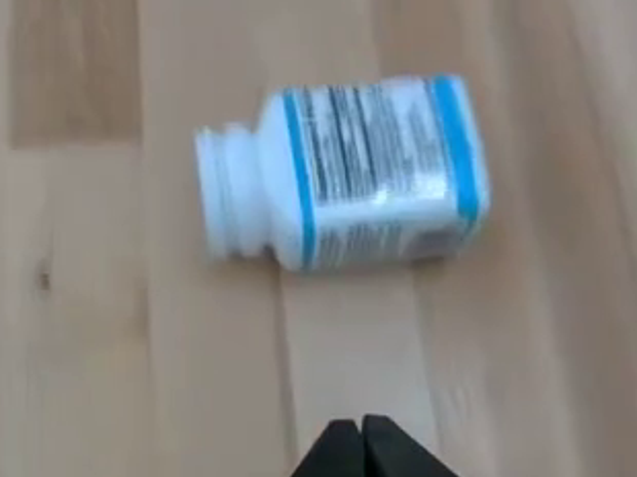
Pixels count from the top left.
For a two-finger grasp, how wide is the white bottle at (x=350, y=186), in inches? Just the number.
2.1

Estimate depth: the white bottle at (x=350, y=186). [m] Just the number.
0.188

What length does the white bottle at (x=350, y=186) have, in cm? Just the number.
8.1

